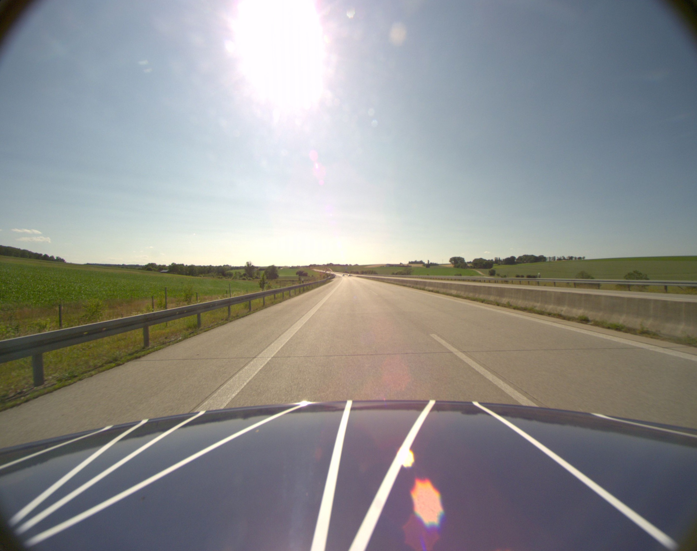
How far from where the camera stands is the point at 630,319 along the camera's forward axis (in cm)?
587

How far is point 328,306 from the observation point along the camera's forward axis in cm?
1296

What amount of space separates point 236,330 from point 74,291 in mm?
48527

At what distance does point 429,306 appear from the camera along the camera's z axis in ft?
38.8

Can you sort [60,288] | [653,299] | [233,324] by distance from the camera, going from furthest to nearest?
[60,288] > [653,299] > [233,324]

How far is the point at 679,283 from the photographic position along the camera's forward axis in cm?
1435

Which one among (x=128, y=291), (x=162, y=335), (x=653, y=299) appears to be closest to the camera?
(x=162, y=335)

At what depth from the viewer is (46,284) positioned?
40.6 m

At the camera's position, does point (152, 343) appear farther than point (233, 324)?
No

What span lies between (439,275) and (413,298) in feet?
147

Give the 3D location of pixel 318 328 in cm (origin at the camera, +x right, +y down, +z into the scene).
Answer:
(-100, 160, 778)

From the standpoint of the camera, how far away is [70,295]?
1380 inches

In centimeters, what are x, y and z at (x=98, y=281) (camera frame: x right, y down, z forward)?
(-5913, 62, 5751)

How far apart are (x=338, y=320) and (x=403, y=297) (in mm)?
8634

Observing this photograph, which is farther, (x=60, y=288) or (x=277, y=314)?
(x=60, y=288)

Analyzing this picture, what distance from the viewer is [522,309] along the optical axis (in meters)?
9.40

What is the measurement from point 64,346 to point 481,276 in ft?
134

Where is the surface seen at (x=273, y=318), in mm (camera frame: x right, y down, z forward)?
(-3157, 1640, 10106)

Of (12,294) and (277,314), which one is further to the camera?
(12,294)

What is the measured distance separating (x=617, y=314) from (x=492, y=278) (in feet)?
98.4

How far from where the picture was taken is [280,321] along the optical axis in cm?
917

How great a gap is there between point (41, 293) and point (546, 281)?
61118 mm

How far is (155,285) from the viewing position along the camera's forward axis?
2532 inches
